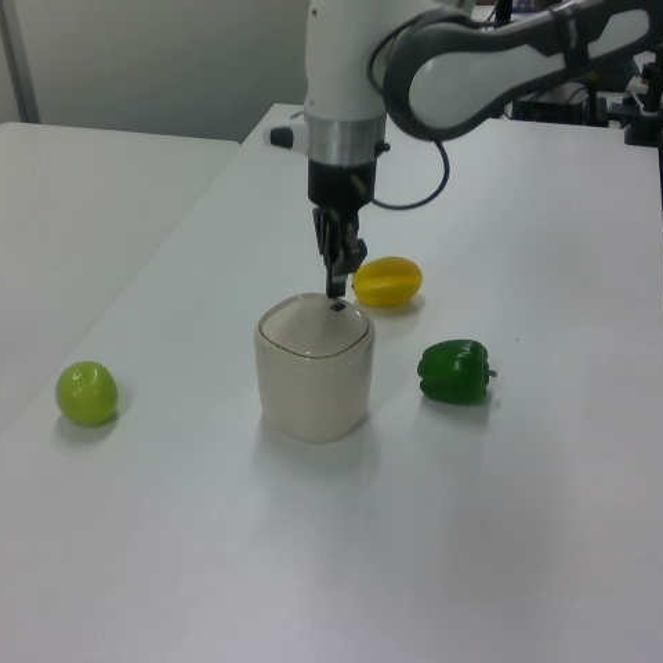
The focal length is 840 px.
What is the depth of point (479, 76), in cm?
73.3
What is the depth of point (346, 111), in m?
0.848
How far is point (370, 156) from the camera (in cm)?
88.1
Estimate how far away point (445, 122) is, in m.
0.755
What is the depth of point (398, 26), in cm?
82.2
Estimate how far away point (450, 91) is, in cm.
73.7
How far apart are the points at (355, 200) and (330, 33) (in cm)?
18.0
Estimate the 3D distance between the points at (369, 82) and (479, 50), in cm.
13.2
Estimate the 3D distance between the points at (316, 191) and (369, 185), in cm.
5.7
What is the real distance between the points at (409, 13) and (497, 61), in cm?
12.6
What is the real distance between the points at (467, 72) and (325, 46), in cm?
15.4
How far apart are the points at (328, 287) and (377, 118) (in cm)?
22.2
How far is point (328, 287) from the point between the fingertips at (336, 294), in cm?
1.7
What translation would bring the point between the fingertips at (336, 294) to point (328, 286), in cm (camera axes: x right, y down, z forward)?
-1.1, -0.9, -1.1
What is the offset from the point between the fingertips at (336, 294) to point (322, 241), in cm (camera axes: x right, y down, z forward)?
-2.1, -6.1, -3.5
